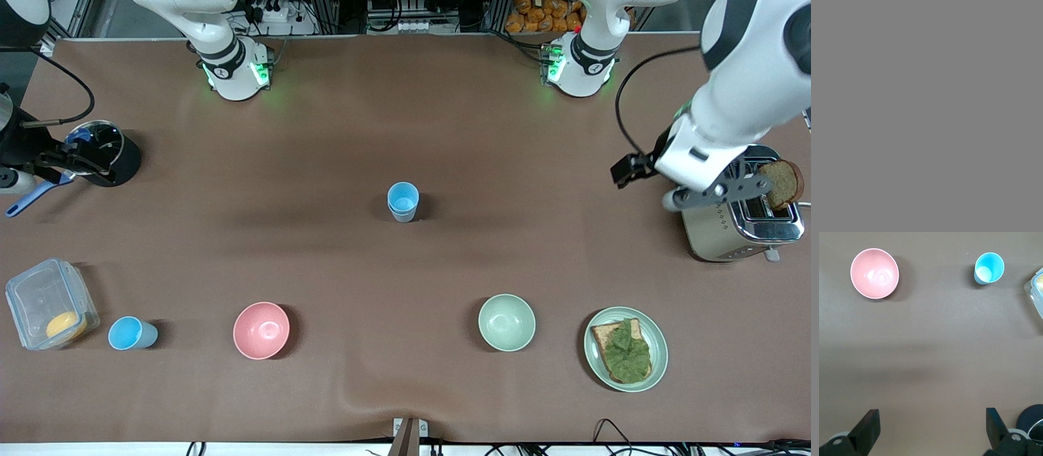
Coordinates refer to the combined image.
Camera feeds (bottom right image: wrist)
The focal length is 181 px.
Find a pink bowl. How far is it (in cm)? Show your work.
Location: (875, 273)
Edges: (875, 248), (875, 299)
Apparent span = 299 − 248 = 51 px
Real span ≈ 13.4 cm
Distance = focal length × real span ÷ apparent span = 181 × 13.4 ÷ 51 = 47.6 cm
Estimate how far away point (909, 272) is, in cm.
54.1
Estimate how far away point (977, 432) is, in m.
0.611
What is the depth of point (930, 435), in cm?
61.3
